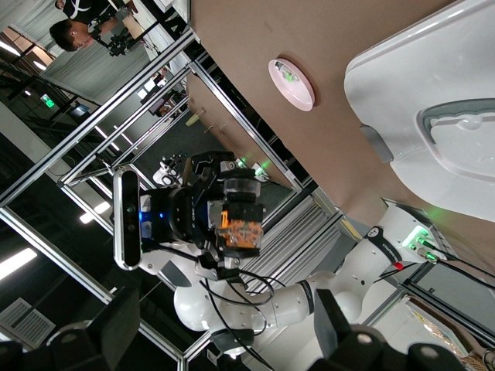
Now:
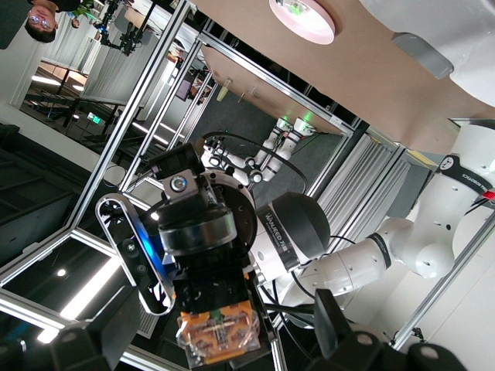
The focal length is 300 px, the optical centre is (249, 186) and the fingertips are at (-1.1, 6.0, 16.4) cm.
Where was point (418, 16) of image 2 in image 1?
[379, 119]
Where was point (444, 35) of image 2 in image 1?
[391, 136]
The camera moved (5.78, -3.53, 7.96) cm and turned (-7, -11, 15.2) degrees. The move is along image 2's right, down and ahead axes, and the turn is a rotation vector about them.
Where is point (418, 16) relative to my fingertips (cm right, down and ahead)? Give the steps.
Same point in image 1: (379, 119)
Lens distortion: small
Without the rotation = (379, 119) rotated by (7, 11, -15.2) degrees = (430, 24)
Disparity in x = 430 - 418 = 12 px
Pixels from centre = 430 - 249 = 181 px
Depth = (focal length · move right - pixels from centre · move ahead) / disparity = (300 · 5.78 - 181 · 7.96) / 12 = (1734 - 1440.76) / 12 = 293.24 / 12 = 24.4 cm
Right of the camera ≈ 13.9 cm
Down from the camera ≈ -14.0 cm
From the fingertips = (right, down, depth) - fingertips = (13.9, -14.0, 24.4) - (-1.1, 6.0, 16.4) = (15.0, -20.0, 8.0) cm
Between the fingers? no
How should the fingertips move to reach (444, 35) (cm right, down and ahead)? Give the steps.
Same point in image 1: (391, 136)
Lens distortion: small
Without the rotation = (391, 136) rotated by (7, 11, -15.2) degrees = (449, 39)
Disparity in x = 449 - 444 = 5 px, too small to triangulate
Estimated depth ≈ 24.7 cm
Right of the camera ≈ 16.2 cm
Down from the camera ≈ -12.6 cm
From the fingertips = (right, down, depth) - fingertips = (16.2, -12.6, 24.7) - (-1.1, 6.0, 16.4) = (17.3, -18.6, 8.3) cm
Between the fingers? no
